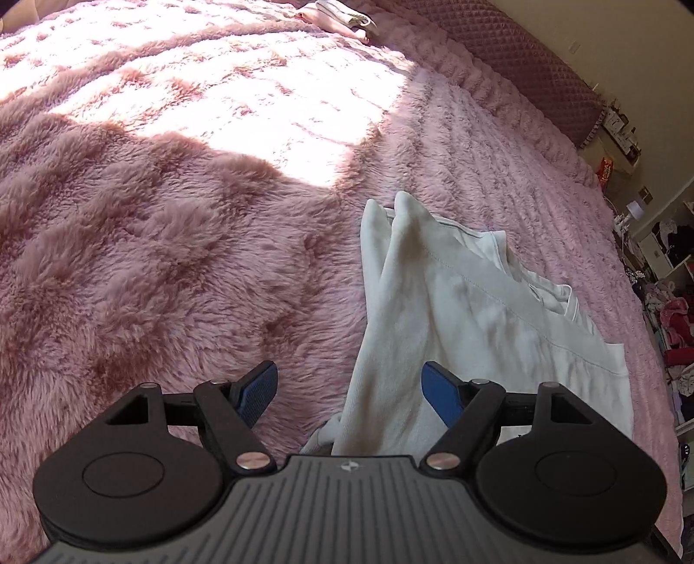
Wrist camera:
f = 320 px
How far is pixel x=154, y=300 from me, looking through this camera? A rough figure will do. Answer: Pixel x=154, y=300 sits about 6 inches away.
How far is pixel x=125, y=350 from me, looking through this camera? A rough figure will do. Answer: Pixel x=125, y=350 sits about 5 inches away.
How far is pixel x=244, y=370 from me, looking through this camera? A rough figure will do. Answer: Pixel x=244, y=370 sits about 6 inches away.
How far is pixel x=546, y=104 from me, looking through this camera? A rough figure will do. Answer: Pixel x=546, y=104 sits about 55 inches away.
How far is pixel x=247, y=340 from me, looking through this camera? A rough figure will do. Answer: Pixel x=247, y=340 sits about 7 inches away.
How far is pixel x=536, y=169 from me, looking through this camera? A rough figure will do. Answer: Pixel x=536, y=169 sits about 35 inches away.
